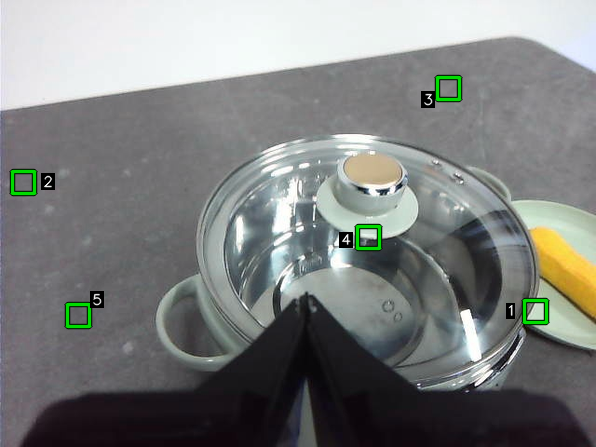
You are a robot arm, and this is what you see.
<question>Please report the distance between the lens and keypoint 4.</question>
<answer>Approx. 26.6 cm.</answer>
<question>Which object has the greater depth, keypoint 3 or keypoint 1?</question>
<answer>Keypoint 3.</answer>
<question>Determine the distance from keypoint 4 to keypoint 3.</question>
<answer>Approx. 60.4 cm.</answer>
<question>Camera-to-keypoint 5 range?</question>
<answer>Approx. 40.7 cm.</answer>
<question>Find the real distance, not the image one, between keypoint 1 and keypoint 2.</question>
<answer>Approx. 61.6 cm.</answer>
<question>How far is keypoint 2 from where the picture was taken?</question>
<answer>Approx. 54.2 cm.</answer>
